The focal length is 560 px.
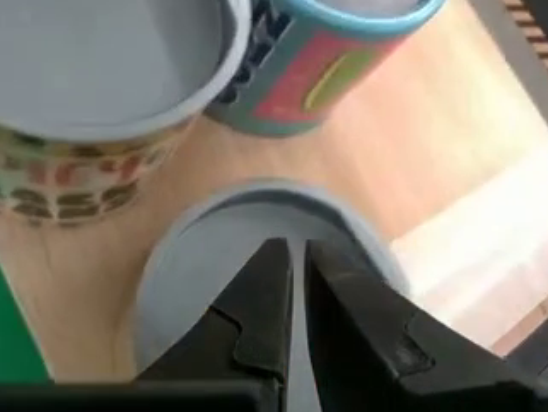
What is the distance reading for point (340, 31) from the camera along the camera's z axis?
12.6cm

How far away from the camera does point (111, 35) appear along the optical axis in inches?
3.91

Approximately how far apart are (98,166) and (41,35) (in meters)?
0.026

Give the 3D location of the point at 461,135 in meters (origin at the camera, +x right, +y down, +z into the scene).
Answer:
(0.068, -0.026, 0.204)

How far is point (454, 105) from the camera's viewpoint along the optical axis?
0.208 metres

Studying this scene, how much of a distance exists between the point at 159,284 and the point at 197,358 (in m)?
0.074

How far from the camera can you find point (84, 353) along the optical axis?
0.438ft

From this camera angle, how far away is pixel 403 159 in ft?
0.627

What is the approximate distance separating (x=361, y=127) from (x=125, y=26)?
4.11 inches

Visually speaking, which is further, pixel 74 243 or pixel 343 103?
pixel 343 103

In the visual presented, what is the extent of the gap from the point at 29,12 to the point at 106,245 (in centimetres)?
6.7

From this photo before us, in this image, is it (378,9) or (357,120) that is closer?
(378,9)

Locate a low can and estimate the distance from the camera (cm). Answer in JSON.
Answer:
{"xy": [227, 255], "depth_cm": 14.3}

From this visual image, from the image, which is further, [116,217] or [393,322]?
[116,217]

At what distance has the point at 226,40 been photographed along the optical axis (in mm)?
110

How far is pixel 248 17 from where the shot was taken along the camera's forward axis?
11.0 cm

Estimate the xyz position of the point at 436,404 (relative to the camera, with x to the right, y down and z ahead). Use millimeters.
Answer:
(14, 18, 51)

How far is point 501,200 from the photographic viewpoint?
0.202 metres
